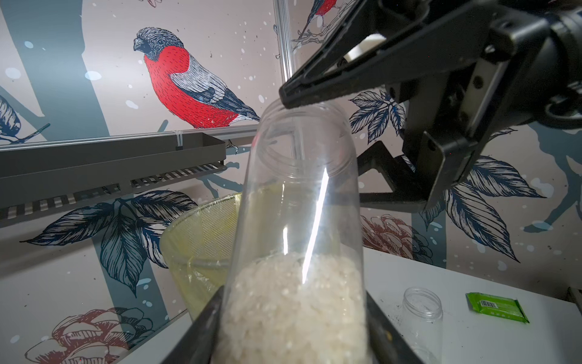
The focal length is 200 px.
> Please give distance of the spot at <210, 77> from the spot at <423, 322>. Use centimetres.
About 71.8 cm
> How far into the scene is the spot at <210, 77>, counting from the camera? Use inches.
About 23.9 in
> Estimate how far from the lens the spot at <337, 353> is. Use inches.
About 2.4 in
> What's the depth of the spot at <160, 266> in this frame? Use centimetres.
About 52.3 cm
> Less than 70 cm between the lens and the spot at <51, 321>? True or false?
True
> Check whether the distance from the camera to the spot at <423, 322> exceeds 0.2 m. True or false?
True
